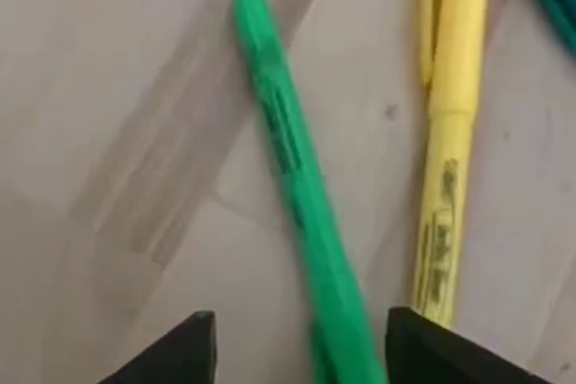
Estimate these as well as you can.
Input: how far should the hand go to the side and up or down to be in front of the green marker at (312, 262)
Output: Getting the TCP in line with the green marker at (312, 262) takes 5 mm to the right and 7 mm up.
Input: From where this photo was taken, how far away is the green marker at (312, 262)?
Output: The distance between the lens and the green marker at (312, 262) is 124 mm.
